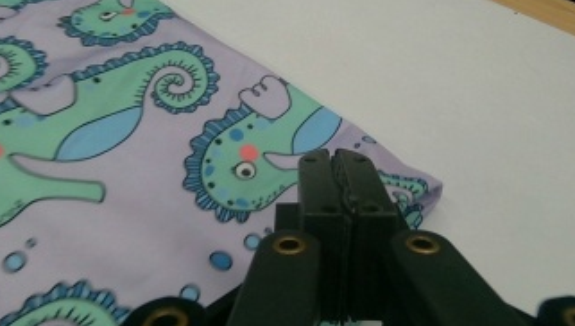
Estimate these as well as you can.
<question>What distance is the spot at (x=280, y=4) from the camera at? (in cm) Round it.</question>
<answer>24</answer>
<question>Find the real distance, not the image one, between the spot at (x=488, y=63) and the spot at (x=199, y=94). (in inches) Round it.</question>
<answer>7</answer>
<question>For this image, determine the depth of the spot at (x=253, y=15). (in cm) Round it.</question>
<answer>23</answer>
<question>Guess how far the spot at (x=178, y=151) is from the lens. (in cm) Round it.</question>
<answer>16</answer>
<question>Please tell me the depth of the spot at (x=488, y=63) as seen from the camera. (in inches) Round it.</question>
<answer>9</answer>
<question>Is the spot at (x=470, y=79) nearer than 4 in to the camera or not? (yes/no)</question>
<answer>No</answer>
